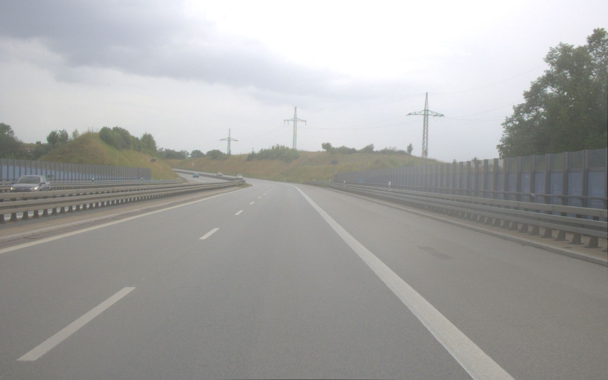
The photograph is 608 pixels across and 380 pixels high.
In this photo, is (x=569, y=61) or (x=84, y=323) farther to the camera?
(x=569, y=61)

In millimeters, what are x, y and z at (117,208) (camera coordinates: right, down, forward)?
(-7211, 877, 42493)

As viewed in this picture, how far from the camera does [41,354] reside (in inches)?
361

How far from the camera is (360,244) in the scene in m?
24.7

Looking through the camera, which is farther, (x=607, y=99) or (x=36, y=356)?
(x=607, y=99)

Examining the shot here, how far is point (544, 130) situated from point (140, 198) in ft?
63.9

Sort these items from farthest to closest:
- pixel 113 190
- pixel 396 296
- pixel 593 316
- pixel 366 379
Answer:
pixel 113 190, pixel 396 296, pixel 593 316, pixel 366 379

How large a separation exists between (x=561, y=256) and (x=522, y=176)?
16.1 m

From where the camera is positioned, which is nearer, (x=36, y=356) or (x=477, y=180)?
(x=36, y=356)

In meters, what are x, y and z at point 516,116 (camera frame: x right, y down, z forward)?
(9.61, -3.11, 48.54)

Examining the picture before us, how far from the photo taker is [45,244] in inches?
936

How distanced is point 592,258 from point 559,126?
2740cm

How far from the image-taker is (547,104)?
46.7 meters

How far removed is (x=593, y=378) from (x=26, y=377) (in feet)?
14.0

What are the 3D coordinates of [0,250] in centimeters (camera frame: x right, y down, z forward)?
(-594, 126, 2140)

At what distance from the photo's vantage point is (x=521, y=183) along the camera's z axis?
36995 mm

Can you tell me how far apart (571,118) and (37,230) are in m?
22.8

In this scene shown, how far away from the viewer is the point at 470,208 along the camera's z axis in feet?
125

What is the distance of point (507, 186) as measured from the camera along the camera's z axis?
39.4 m

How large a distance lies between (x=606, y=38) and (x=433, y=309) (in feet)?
119

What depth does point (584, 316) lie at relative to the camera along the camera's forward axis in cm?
1200

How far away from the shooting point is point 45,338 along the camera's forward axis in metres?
10.1

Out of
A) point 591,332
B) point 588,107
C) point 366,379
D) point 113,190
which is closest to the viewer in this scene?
point 366,379
